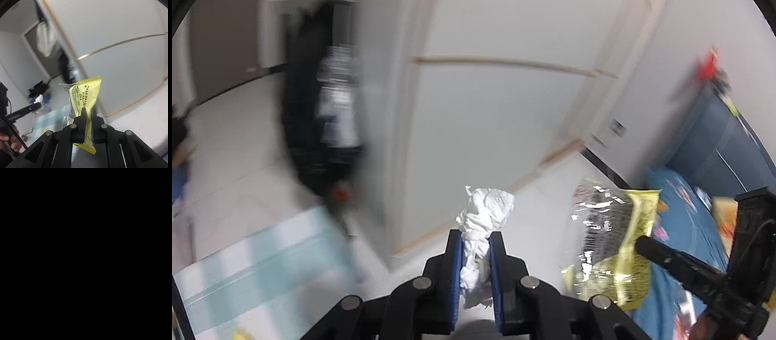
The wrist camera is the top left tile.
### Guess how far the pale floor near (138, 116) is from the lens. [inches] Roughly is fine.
Approximately 24 in.

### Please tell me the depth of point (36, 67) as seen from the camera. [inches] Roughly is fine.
86 in, roughly.

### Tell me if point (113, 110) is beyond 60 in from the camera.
no

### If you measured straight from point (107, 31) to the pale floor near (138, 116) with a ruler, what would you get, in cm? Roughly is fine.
Just about 79 cm.

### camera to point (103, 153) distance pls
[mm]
Point (103, 153) sits about 215 mm away.

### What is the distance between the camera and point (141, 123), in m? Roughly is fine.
Looks like 0.55 m.

